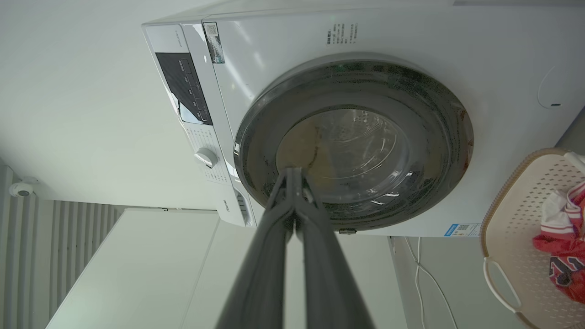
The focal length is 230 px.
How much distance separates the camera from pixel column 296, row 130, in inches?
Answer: Depth: 19.0 in.
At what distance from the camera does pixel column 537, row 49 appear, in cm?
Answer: Looks like 34.0 cm.
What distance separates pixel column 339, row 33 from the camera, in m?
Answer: Around 0.352 m.
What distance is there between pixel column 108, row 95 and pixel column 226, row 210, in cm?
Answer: About 104.8 cm, straight-line.
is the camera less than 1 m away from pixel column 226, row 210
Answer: yes
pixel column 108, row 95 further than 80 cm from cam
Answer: yes
